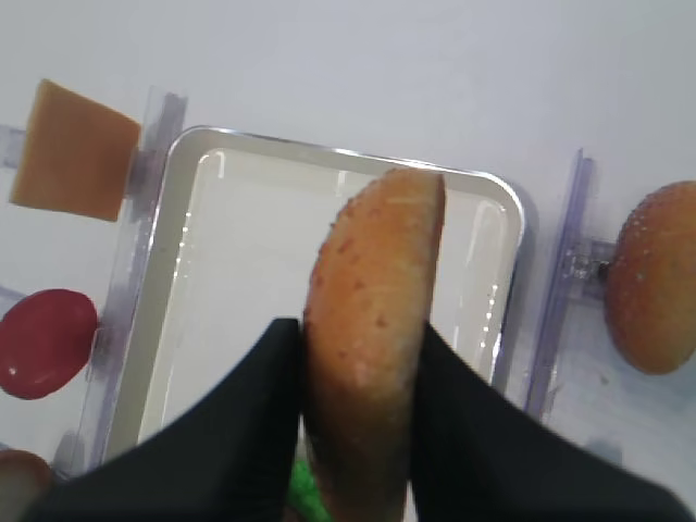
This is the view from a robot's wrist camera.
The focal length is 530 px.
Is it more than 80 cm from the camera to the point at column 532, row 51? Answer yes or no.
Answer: No
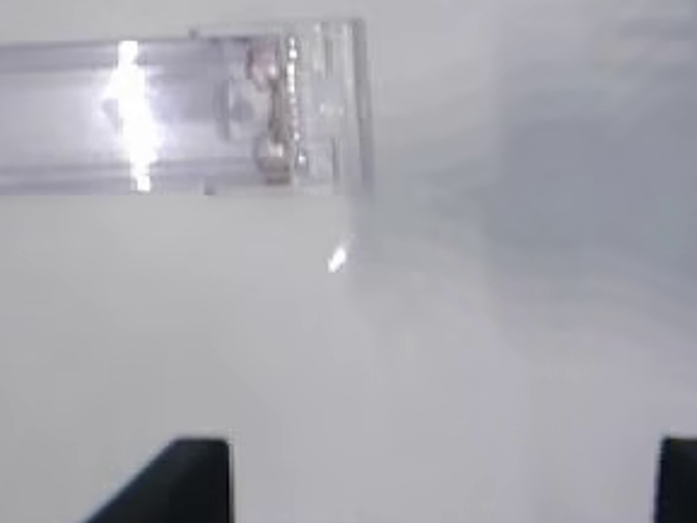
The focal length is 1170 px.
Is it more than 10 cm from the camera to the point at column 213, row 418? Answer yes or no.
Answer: Yes
